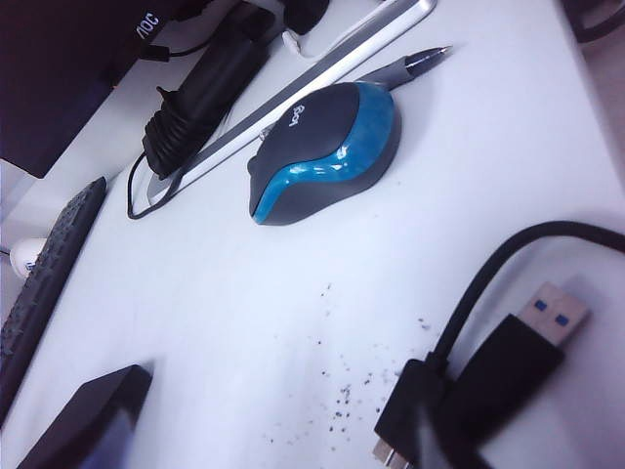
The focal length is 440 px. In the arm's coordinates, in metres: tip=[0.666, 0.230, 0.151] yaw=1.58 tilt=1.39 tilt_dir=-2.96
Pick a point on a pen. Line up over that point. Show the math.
Pen: pixel (411, 64)
Going straight down, the gripper lands at: (410, 462)
Error right in the image ≈ 0.035 m
Error up in the image ≈ 0.165 m
Image right, in the arm's axes = (cos(yaw), sin(yaw)) = (cos(1.58), sin(1.58)) = (-0.009, 1.000)
Image up, in the arm's axes = (-sin(yaw), cos(yaw)) = (-1.000, -0.009)
Move = error right × image right + error up × image up = 0.035 × (-0.009, 1.000) + 0.165 × (-1.000, -0.009) = (-0.165, 0.034) m
Target = tip + move = (0.666, 0.230) + (-0.165, 0.034) = (0.501, 0.264) m
Distance to move = √((-0.165)² + 0.034²) = 0.168 m
Already lined up (within 0.02 m)? 0.168 ≥ 0.02, so no
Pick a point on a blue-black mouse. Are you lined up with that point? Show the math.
Blue-black mouse: pixel (328, 146)
Going straight down, the gripper lands at: (410, 462)
Error right in the image ≈ -0.002 m
Error up in the image ≈ 0.118 m
Image right, in the arm's axes = (cos(yaw), sin(yaw)) = (cos(1.58), sin(1.58)) = (-0.009, 1.000)
Image up, in the arm's axes = (-sin(yaw), cos(yaw)) = (-1.000, -0.009)
Move = error right × image right + error up × image up = -0.002 × (-0.009, 1.000) + 0.118 × (-1.000, -0.009) = (-0.118, -0.003) m
Target = tip + move = (0.666, 0.230) + (-0.118, -0.003) = (0.548, 0.227) m
Distance to move = √((-0.118)² + (-0.003)²) = 0.118 m
Lined up (within 0.02 m)? 0.118 ≥ 0.02, so no
